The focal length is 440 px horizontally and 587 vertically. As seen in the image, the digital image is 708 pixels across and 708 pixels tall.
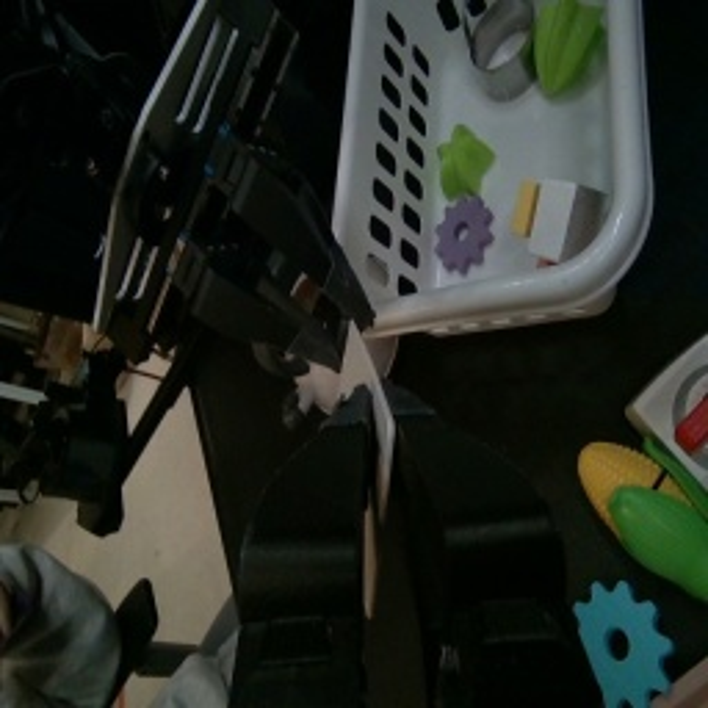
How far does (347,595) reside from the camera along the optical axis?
0.07 metres

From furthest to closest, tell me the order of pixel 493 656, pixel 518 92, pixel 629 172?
pixel 518 92
pixel 629 172
pixel 493 656

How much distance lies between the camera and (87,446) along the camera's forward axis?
2.040 feet

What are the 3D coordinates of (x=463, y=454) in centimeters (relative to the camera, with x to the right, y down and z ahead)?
(2.3, 1.7, 9.4)

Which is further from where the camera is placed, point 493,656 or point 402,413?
point 402,413

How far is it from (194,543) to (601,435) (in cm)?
148.3

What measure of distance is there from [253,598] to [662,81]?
36.5 cm

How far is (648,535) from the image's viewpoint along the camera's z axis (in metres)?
0.23

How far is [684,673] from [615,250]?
175 millimetres

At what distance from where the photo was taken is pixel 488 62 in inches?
13.99

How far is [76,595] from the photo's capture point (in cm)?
65.6

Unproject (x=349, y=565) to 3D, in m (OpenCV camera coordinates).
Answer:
(-0.001, 0.026, 0.071)

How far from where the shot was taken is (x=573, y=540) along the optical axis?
0.897ft

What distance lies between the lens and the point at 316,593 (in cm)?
7.0

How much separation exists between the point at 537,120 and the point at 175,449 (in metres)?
1.65

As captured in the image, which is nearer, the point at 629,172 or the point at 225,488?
the point at 629,172

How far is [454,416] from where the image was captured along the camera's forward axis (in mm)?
344

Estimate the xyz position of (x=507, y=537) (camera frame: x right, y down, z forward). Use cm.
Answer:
(2.5, 2.3, 7.1)

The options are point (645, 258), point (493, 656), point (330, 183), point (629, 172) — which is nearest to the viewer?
point (493, 656)

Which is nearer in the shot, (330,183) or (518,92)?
(518,92)

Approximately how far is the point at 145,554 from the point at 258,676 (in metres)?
1.88

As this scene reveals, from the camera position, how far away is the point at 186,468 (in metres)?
1.62
